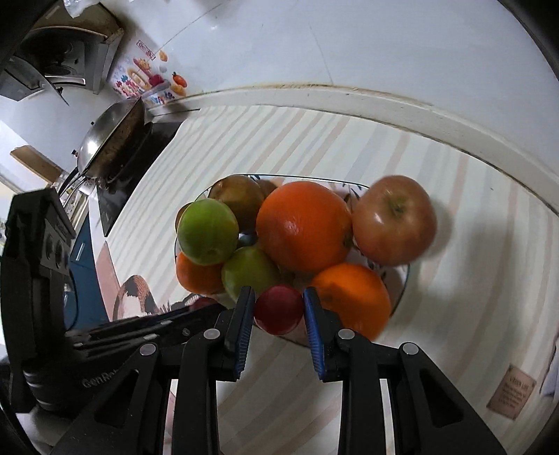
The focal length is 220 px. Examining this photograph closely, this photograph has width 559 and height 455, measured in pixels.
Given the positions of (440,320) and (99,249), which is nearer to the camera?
(440,320)

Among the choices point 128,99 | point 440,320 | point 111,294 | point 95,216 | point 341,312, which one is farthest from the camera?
point 95,216

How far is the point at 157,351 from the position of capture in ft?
0.199

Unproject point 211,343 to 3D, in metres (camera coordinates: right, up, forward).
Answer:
(-0.024, -0.038, 0.068)

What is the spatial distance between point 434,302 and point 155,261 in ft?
1.289

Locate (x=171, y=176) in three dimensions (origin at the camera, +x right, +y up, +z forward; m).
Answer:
(-0.229, 0.131, 0.412)

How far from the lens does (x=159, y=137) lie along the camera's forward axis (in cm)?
56.2

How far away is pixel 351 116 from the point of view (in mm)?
274

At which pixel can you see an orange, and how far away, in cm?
(353, 299), 12.0 cm

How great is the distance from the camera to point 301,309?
111 millimetres

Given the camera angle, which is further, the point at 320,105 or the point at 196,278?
the point at 320,105

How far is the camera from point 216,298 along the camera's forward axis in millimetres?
222

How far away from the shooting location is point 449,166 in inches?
7.32

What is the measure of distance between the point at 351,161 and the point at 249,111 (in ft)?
0.873

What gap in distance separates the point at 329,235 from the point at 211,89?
1.632ft

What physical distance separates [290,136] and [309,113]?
6.1cm

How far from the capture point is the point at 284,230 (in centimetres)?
15.6

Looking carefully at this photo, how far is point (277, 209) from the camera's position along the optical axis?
0.529 feet
